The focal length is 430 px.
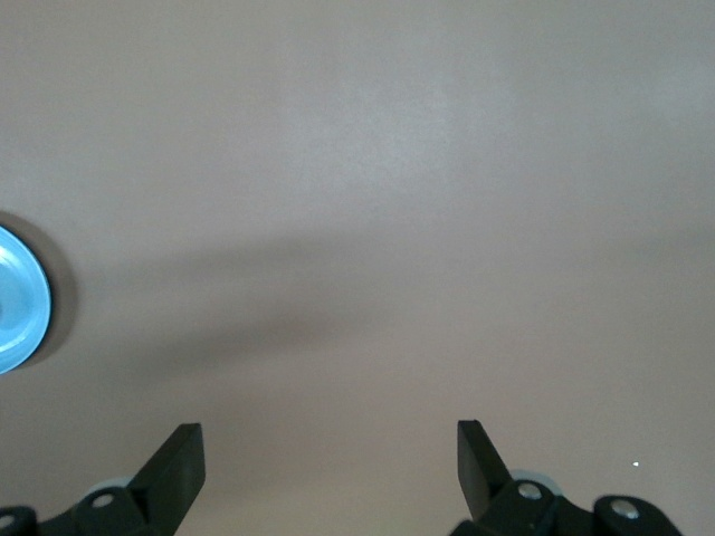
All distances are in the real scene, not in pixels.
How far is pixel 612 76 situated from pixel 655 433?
499 mm

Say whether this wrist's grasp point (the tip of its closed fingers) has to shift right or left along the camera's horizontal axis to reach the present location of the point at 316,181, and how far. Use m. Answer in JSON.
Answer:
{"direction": "left", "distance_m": 0.041}

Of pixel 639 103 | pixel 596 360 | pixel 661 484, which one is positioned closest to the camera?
pixel 639 103

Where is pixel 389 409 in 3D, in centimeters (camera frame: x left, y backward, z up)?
(-3.9, -57.8, -18.7)

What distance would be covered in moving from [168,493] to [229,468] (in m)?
0.512

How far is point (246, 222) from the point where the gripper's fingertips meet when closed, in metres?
0.394

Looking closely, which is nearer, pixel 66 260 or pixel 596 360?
pixel 66 260

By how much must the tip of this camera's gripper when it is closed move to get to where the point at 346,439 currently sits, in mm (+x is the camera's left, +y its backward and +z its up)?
(7, -417, -169)

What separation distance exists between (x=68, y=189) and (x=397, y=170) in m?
0.384

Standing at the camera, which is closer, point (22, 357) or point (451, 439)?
point (22, 357)

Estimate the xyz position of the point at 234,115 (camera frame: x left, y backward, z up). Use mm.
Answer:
(145, -496, 178)

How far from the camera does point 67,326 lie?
52.3 centimetres

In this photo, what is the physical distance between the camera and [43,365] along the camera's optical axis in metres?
0.529

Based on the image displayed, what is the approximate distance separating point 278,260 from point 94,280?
22.2 cm

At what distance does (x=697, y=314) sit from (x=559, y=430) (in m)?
0.249

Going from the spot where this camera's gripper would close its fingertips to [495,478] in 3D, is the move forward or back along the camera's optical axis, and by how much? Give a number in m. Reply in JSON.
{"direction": "back", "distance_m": 0.050}

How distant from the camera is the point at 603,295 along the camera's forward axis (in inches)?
22.62

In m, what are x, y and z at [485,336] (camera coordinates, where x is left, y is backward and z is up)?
(-0.165, -0.571, -0.088)

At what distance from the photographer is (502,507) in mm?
100

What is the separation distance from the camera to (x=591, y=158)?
53.9cm

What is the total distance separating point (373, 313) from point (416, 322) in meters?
0.057

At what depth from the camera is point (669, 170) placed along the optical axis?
1.807 ft

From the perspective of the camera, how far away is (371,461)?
59.1 centimetres

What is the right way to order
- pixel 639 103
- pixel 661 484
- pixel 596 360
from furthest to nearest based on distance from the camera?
pixel 661 484, pixel 596 360, pixel 639 103

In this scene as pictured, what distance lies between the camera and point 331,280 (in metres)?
0.540

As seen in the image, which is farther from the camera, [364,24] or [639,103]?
[639,103]

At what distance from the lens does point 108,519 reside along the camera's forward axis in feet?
0.315
